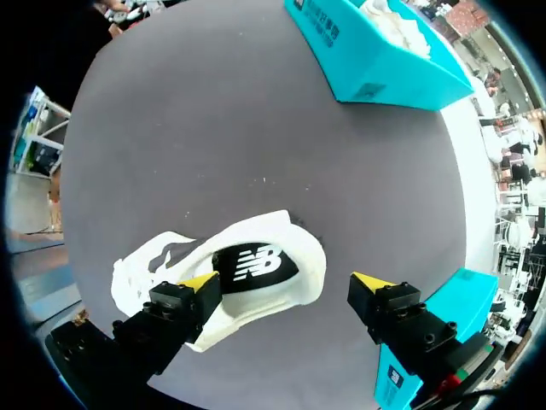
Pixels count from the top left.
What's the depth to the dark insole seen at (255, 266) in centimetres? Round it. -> roughly 18cm
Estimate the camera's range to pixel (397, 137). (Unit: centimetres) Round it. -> roughly 25cm
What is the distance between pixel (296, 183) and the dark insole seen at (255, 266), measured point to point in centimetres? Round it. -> roughly 11cm
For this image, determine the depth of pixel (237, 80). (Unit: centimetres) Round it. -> roughly 21cm
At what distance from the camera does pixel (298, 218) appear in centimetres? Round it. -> roughly 23cm
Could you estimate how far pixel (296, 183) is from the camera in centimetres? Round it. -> roughly 23cm
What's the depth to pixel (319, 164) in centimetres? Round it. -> roughly 23cm
